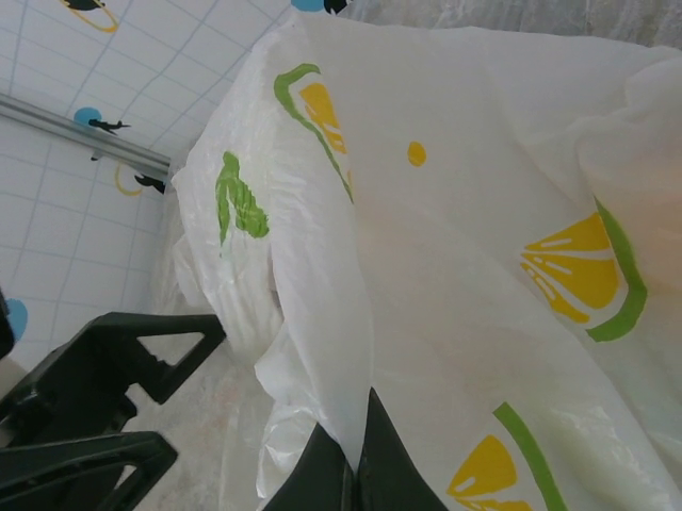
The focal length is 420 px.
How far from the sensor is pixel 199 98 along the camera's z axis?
0.716 m

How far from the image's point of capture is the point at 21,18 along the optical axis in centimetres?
57.2

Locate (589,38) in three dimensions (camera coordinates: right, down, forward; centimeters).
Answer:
(14.6, -13.0, 24.6)

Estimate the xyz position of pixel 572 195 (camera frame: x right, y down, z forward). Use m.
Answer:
(0.126, -0.034, 0.229)

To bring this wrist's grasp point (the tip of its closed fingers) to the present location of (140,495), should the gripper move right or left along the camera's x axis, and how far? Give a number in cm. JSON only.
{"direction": "left", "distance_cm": 8.4}

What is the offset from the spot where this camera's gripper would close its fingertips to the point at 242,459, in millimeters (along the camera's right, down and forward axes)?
(-110, 179, 340)

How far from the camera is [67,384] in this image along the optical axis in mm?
216

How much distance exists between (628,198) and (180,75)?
2.181 feet

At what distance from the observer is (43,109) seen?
2.501 ft

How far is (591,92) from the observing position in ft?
0.771

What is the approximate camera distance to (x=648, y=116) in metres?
0.209

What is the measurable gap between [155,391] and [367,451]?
0.778 ft

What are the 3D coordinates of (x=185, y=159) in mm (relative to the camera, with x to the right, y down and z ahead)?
(-315, -192, 822)

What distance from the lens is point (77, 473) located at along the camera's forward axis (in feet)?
0.501

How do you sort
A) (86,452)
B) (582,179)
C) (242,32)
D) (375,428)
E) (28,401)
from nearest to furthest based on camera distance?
(375,428) < (86,452) < (28,401) < (582,179) < (242,32)

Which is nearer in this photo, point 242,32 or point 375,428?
point 375,428

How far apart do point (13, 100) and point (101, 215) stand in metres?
0.241

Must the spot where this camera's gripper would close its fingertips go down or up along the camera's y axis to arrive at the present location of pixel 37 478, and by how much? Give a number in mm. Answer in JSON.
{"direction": "down", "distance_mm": 46}

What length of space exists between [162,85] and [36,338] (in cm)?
48.6

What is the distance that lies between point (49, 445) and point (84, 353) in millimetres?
87

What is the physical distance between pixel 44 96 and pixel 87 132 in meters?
0.096

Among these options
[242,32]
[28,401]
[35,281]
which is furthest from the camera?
[35,281]

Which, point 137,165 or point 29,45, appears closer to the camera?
point 29,45

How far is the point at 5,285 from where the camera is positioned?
70.0 centimetres

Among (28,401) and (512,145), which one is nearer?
(28,401)

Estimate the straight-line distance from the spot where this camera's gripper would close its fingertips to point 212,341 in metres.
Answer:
0.174

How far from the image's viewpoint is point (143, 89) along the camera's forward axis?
70.2 centimetres
